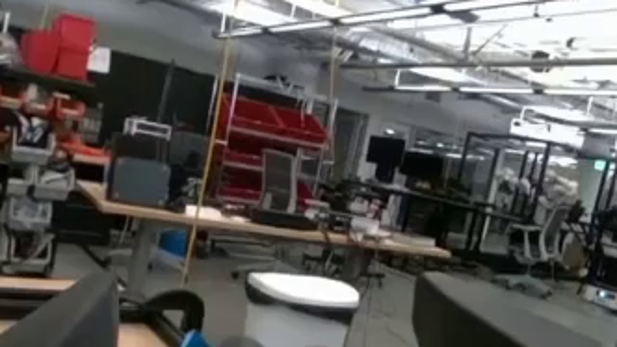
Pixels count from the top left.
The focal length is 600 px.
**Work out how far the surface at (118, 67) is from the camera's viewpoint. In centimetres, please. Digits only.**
499

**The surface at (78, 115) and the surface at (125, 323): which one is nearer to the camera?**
surface at (125, 323)

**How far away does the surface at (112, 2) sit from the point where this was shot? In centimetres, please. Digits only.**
499

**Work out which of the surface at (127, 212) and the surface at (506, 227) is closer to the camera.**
surface at (127, 212)

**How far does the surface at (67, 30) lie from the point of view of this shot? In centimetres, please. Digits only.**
218

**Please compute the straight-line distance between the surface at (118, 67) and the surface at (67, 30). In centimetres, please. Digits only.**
292

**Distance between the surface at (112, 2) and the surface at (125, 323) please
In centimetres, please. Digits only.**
474

